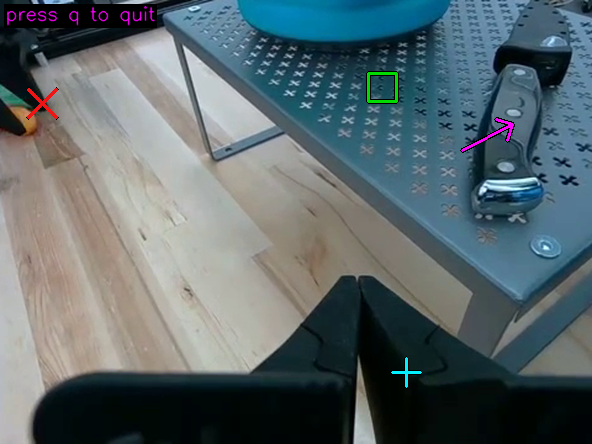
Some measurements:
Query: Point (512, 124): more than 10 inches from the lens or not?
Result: No
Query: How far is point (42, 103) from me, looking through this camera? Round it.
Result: 20 inches
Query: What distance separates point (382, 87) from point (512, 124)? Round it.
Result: 3 inches
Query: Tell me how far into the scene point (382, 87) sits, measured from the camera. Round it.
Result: 8 inches
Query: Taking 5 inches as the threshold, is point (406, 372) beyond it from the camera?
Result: No
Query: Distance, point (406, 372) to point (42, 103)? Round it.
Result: 23 inches
